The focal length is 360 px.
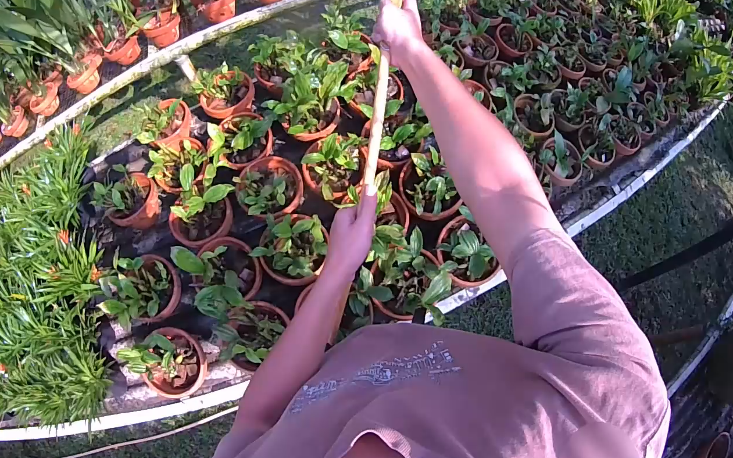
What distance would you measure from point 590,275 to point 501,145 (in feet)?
0.60

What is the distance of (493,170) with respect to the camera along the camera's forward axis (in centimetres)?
38.3

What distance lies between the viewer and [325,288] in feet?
1.57

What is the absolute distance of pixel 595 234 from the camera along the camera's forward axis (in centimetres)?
155.7

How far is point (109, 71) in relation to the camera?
1699 mm

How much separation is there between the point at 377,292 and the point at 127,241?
0.77 meters

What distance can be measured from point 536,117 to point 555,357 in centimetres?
92.3

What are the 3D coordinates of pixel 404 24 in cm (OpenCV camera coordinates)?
(6.2, -28.9, 45.0)

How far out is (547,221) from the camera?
32.3cm

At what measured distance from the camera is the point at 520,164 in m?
0.37

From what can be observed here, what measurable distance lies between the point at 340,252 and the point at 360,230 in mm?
41

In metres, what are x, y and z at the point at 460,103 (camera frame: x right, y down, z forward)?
(0.119, -0.150, 0.410)

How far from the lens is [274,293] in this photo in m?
0.88

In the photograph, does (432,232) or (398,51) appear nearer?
(398,51)

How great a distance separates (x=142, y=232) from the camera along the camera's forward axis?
94.2 cm

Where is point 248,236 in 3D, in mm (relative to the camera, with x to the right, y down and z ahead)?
(-329, 24, 969)

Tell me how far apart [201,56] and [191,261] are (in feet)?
6.02

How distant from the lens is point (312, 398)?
1.179ft

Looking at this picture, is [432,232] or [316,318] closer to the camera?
[316,318]

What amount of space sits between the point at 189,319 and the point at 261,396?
0.59 m
